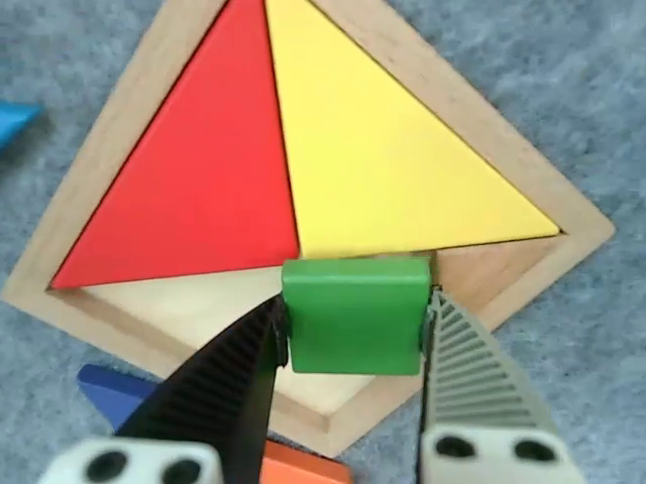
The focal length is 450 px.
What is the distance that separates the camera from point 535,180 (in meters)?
0.11

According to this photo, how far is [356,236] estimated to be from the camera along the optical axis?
0.12 m

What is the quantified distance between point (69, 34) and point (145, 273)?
0.196 feet

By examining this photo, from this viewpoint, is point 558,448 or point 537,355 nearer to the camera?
point 558,448

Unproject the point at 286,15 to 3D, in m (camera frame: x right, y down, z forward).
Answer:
(-0.007, -0.046, 0.094)

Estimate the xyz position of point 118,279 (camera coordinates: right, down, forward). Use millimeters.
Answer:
(-55, 10, 124)

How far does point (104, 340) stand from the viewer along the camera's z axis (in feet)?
0.45

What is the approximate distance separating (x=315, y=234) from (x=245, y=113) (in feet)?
0.11

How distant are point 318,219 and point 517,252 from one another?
5.4 centimetres

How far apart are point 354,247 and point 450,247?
0.03m

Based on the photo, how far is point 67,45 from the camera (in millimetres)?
105

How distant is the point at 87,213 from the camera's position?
0.12m

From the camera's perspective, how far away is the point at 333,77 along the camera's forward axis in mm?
100

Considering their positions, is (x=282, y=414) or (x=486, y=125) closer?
(x=486, y=125)

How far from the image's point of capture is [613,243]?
0.13m

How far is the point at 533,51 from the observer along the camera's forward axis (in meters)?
0.11

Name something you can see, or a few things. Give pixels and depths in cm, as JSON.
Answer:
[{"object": "red triangle", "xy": [191, 170], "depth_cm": 11.0}, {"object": "green square", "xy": [352, 338], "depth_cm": 12.5}, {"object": "tray", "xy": [506, 147], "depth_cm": 10.9}]

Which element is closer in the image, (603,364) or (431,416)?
(431,416)
